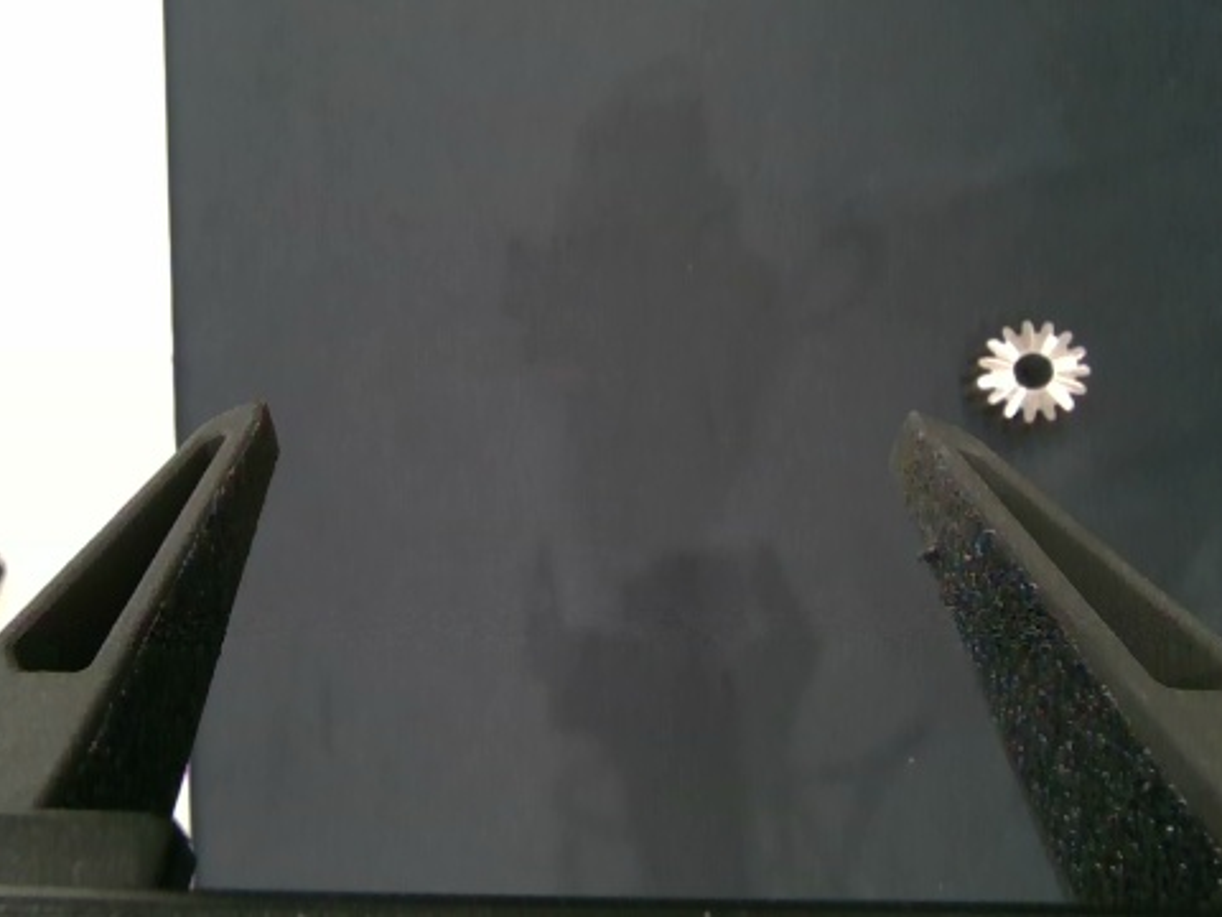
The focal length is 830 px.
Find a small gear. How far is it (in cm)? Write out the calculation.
Pixel: (1034, 368)
Edges: (1033, 324), (1033, 421)
Span in the image = 421 - 324 = 97 px
Real span ≈ 4.1 cm
Depth = focal length * real span / span in the image = 830 * 4.1 / 97 = 35.1 cm
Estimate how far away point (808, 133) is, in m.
0.395
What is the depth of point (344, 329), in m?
0.437
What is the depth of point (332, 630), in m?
0.426
